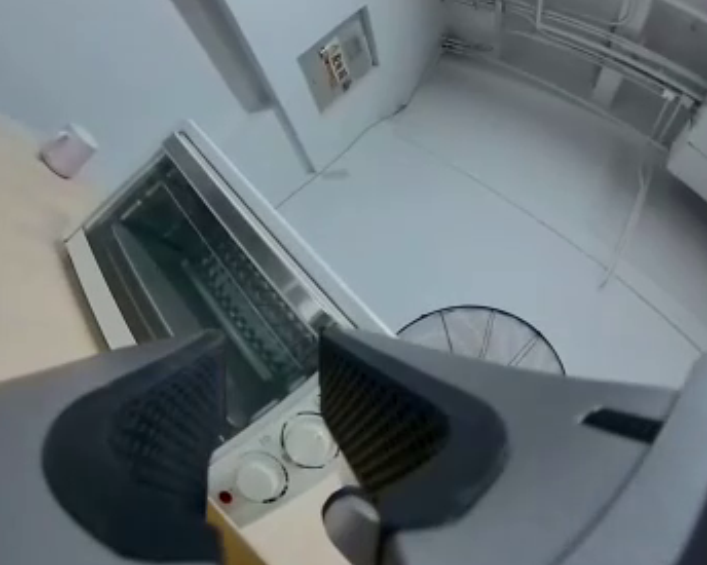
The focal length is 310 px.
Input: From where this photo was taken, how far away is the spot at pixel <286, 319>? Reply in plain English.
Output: Looks like 0.30 meters.
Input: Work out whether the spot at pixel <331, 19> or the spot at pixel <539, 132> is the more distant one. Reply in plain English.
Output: The spot at pixel <539, 132> lies farther out.
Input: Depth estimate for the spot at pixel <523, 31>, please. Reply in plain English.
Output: About 1.58 meters.
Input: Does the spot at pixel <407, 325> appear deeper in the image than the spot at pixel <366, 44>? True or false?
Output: False
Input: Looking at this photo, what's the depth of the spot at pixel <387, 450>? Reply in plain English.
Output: 0.09 meters.
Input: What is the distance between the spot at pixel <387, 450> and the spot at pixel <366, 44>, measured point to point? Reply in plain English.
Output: roughly 2.00 meters
